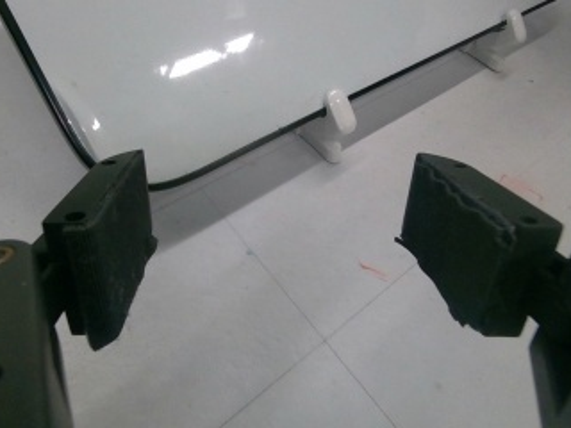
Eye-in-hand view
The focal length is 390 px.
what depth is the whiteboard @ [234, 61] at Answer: Maybe 16.5 centimetres.
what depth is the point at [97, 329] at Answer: Maybe 7.8 centimetres.
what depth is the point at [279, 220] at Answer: Maybe 18.8 centimetres.
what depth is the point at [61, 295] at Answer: Maybe 7.4 centimetres.
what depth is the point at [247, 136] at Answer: Maybe 17.0 centimetres.
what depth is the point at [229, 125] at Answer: Maybe 16.5 centimetres.
